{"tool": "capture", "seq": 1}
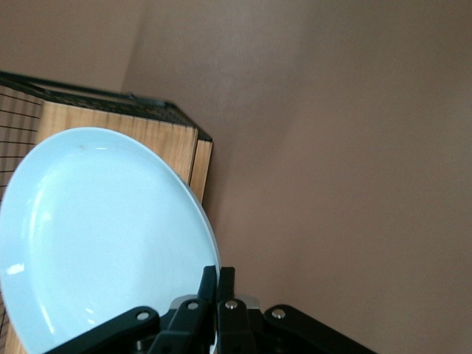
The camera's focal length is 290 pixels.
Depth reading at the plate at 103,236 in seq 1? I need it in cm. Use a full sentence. Seen from the camera, the plate at 103,236 in seq 1 lies at a depth of 17.9 cm.
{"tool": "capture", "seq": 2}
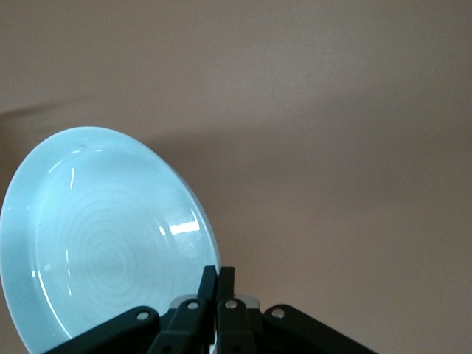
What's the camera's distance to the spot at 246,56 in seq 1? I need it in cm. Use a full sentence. Along the camera's viewing axis, the spot at 246,56 in seq 1 is 41.5 cm out.
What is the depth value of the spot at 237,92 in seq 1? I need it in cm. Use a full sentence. The estimated depth of the spot at 237,92 in seq 1 from the camera is 41.8 cm.
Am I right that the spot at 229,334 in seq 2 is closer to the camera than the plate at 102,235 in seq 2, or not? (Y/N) Y
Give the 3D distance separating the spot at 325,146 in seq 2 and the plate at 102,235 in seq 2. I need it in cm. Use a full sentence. distance from the spot at 325,146 in seq 2 to the plate at 102,235 in seq 2 is roughly 38.1 cm
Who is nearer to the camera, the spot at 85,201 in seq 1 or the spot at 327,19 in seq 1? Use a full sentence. Checking the spot at 85,201 in seq 1 against the spot at 327,19 in seq 1, the one with less depth is the spot at 85,201 in seq 1.
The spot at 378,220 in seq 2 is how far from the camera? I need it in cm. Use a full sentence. The distance between the lens and the spot at 378,220 in seq 2 is 50.2 cm.
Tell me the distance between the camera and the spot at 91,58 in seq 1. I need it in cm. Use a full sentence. The distance from the camera to the spot at 91,58 in seq 1 is 41.6 cm.
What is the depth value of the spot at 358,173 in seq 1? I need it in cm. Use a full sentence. Relative to the camera, the spot at 358,173 in seq 1 sits at a depth of 42.4 cm.
